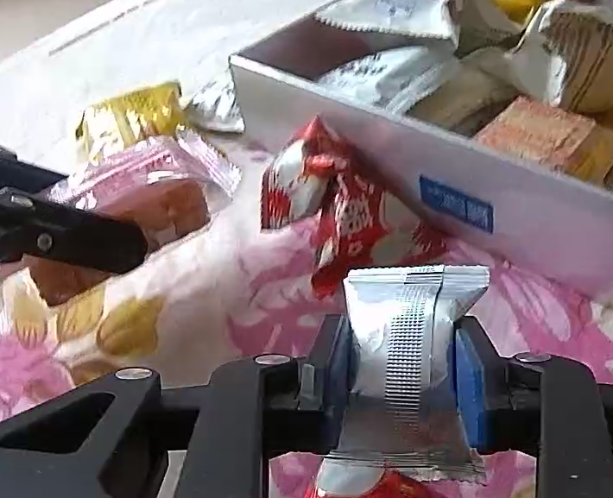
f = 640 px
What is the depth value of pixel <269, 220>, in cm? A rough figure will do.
25 cm.
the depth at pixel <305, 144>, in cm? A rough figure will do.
24 cm.
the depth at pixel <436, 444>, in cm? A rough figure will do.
12 cm.
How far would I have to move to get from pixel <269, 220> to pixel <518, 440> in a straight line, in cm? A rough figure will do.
18 cm.
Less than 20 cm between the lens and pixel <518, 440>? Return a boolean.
True
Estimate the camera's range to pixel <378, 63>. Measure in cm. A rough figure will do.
28 cm.
